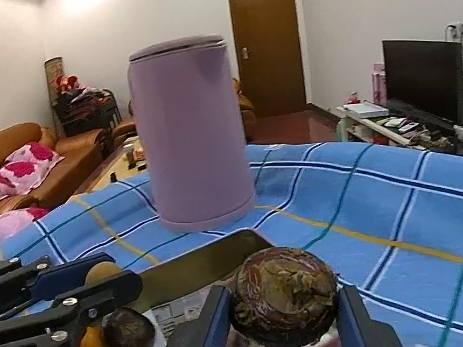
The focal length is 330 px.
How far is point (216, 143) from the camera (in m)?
0.368
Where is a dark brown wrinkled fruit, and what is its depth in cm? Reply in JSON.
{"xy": [284, 306], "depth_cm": 10.7}
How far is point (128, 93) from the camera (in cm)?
381.3
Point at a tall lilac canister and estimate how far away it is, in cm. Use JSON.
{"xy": [183, 95], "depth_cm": 33.1}
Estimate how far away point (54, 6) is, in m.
3.055
